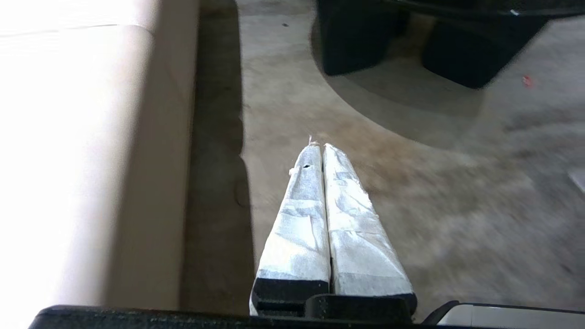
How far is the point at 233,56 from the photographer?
1.127 m

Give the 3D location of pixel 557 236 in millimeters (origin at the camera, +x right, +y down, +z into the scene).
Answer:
(657, 164, 727)

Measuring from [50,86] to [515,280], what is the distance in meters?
0.967

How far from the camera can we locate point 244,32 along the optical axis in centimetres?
120.7

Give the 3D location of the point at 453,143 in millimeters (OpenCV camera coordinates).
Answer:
(484, -82, 884)

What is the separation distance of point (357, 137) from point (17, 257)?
79.8 cm

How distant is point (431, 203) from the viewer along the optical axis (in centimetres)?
78.2

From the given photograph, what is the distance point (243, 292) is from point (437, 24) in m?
0.966

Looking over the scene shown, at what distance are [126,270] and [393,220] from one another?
2.029ft

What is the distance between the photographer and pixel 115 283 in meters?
0.299

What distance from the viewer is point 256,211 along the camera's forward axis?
0.780 metres

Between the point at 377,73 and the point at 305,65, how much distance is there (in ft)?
0.861

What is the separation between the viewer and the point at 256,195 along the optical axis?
2.647 feet

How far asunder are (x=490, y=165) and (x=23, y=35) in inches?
43.11

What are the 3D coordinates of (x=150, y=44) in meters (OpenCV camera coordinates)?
(-0.245, -0.218, 0.510)

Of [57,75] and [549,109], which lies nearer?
[57,75]

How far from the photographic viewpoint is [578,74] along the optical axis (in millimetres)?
1041

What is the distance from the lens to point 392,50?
112.4 cm

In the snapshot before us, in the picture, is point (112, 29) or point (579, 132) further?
point (579, 132)

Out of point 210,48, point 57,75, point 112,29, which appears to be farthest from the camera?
point 210,48

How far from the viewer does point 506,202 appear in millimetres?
778

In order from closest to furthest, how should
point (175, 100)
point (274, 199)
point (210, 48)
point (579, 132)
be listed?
point (175, 100)
point (274, 199)
point (579, 132)
point (210, 48)

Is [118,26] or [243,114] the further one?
[243,114]
